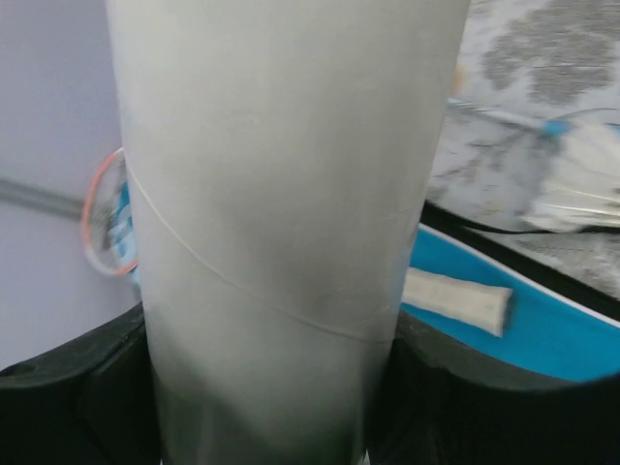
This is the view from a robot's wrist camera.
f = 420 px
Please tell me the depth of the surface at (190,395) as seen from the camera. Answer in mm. Roughly 80 mm
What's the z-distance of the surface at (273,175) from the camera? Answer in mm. Roughly 60 mm
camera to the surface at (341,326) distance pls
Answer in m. Roughly 0.074 m
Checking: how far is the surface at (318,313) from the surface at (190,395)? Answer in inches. Roughly 1.3 in
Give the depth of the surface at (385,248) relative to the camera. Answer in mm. Roughly 72 mm
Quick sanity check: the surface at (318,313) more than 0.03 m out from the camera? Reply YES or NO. YES
